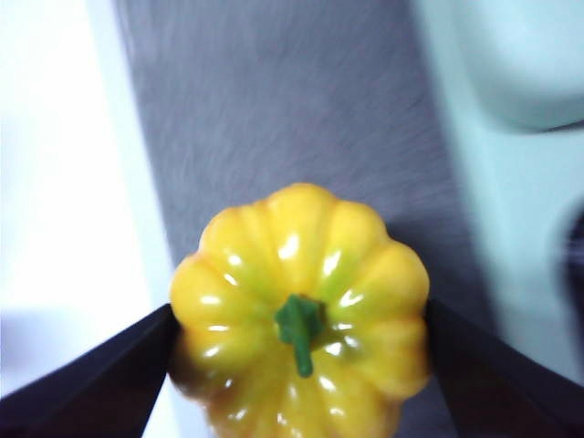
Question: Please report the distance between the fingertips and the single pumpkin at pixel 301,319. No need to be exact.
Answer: Roughly 23 millimeters.

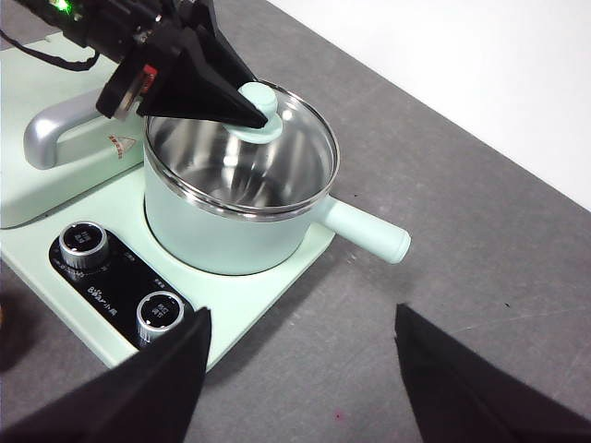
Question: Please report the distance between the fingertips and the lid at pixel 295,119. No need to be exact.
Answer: Roughly 279 millimeters.

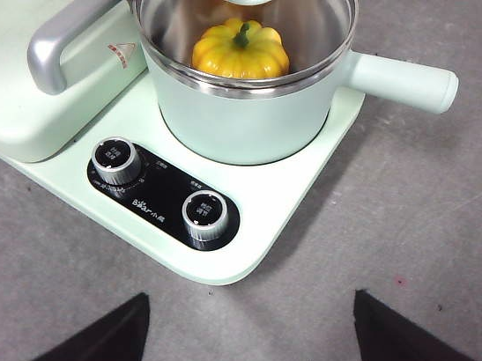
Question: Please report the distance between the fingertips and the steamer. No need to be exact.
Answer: Roughly 179 millimeters.

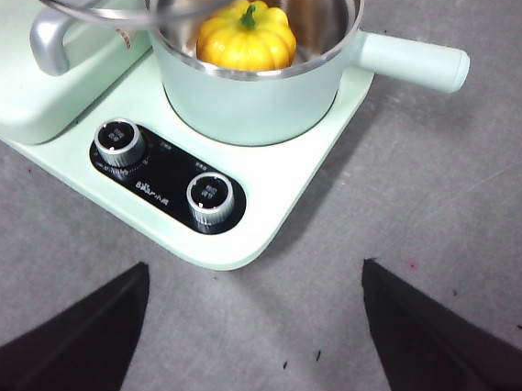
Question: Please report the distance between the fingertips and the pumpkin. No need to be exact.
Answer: Roughly 239 millimeters.

